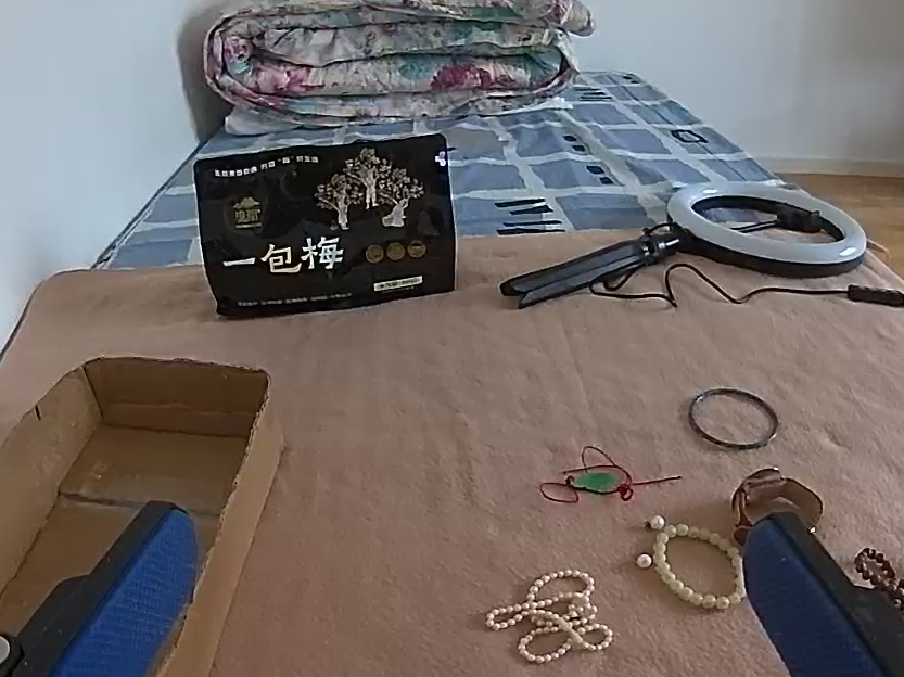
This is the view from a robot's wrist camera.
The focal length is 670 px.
The width across the black snack bag at (x=355, y=222) works out to 5.9 inches.
At its longest, the black snack bag at (x=355, y=222) measures roughly 9.1 inches.
Depth-wise, of the cardboard box at (x=121, y=433) and the black snack bag at (x=355, y=222), the nearer is the cardboard box.
